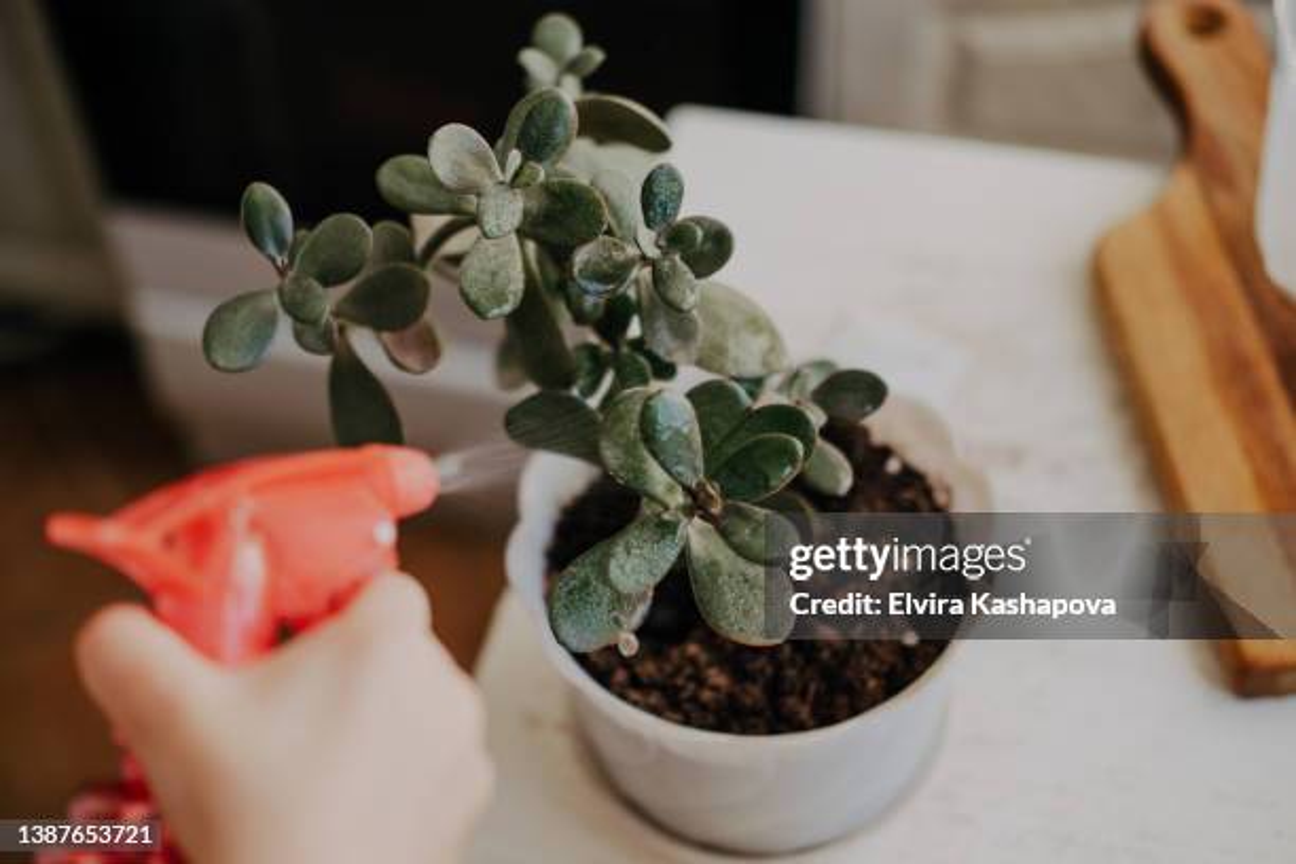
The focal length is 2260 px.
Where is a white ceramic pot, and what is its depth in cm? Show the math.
Location: (752, 763)
Opposite edges: (511, 585), (930, 754)
Size in pixels = √((930 - 511)² + (754 - 585)²) = 452 px
Actual size ≈ 13.4 cm
Distance = focal length · actual size / size in pixels = 2260 · 13.4 / 452 = 67.0 cm
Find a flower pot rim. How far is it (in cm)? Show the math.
Location: (651, 718)
Opposite edges: (511, 587), (956, 642)
Size in pixels = √((956 - 511)² + (642 - 587)²) = 448 px
Actual size ≈ 13.2 cm
Distance = focal length · actual size / size in pixels = 2260 · 13.2 / 448 = 66.6 cm
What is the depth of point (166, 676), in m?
0.550
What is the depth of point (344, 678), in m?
0.558
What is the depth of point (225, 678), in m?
0.556
